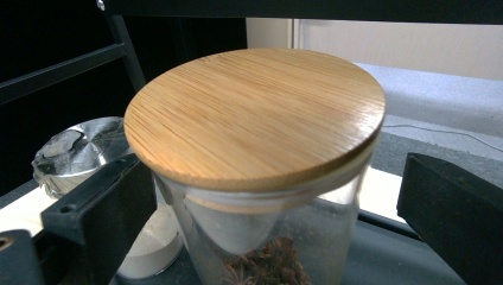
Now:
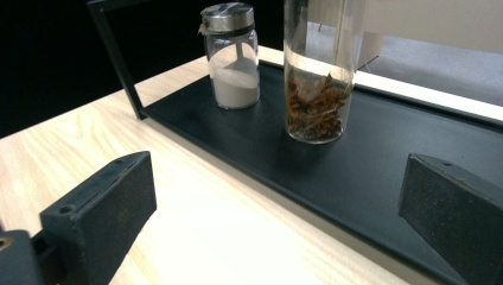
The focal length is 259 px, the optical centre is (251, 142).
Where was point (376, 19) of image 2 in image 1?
[321, 44]
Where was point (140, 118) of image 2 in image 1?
out of view
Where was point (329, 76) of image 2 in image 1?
out of view
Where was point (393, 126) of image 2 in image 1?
out of view
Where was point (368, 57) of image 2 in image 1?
hidden
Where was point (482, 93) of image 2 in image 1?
[425, 106]
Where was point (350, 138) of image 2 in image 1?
out of view
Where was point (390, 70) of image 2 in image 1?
hidden
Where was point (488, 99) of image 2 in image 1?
[431, 112]
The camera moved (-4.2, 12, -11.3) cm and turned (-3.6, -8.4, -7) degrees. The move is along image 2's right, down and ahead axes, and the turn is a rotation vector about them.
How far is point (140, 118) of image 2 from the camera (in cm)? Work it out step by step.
Same point in image 1: out of view, so can't triangulate
Depth by eye ≈ 32.9 cm
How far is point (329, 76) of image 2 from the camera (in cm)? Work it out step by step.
Same point in image 1: out of view, so can't triangulate
Depth by eye ≈ 21.4 cm
